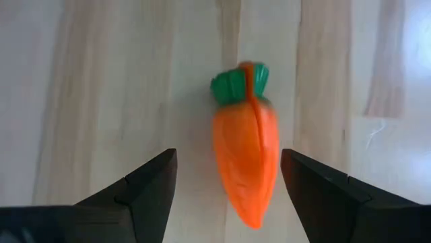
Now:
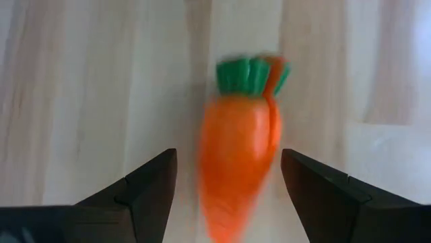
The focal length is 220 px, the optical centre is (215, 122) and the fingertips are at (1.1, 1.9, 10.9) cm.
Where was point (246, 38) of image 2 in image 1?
[268, 43]
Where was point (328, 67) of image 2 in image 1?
[335, 69]
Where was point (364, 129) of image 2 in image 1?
[365, 122]
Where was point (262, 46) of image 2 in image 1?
[282, 49]
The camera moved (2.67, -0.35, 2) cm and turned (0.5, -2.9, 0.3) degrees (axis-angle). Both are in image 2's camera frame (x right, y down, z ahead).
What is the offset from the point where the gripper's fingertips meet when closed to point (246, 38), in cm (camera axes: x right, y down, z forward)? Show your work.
Same point in image 1: (268, 43)
Lens distortion: small
With the camera's turn undone = (268, 43) rotated by (-0.5, 2.9, -0.3) degrees = (279, 44)
Shift in x = 279 − 246 = 33 px
Pixels from centre = 279 − 215 = 64 px
Depth = (focal length × move right − pixels from centre × move ahead) / shift = (220 × 2.67 − 64 × 2) / 33 = (587.4 − 128) / 33 = 459.4 / 33 = 13.9 cm
Right of the camera = (x − centre x) × depth / focal length = (246 − 215) × 13.9 / 220 = 2.0 cm
Down from the camera = (y − centre y) × depth / focal length = (38 − 122) × 13.9 / 220 = -5.3 cm
Offset = (right, down, depth) − fingertips = (2.0, -5.3, 13.9) − (1.1, 1.9, 10.9) = (0.9, -7.2, 3.0) cm
Between the fingers? no
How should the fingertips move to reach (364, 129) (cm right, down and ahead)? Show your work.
Same point in image 1: (365, 122)
Lens distortion: small
With the camera's turn undone = (365, 122) rotated by (-0.5, 2.9, -0.3) degrees = (382, 123)
Shift in x = 382 − 364 = 18 px
Pixels from centre = 382 − 215 = 167 px
Depth = (focal length × move right − pixels from centre × move ahead) / shift = (220 × 2.67 − 167 × 2) / 18 = (587.4 − 334) / 18 = 253.4 / 18 = 14.1 cm
Right of the camera ≈ 9.7 cm
Down from the camera ≈ 0.5 cm
Offset = (right, down, depth) − fingertips = (9.7, 0.5, 14.1) − (1.1, 1.9, 10.9) = (8.6, -1.4, 3.2) cm
Between the fingers? no
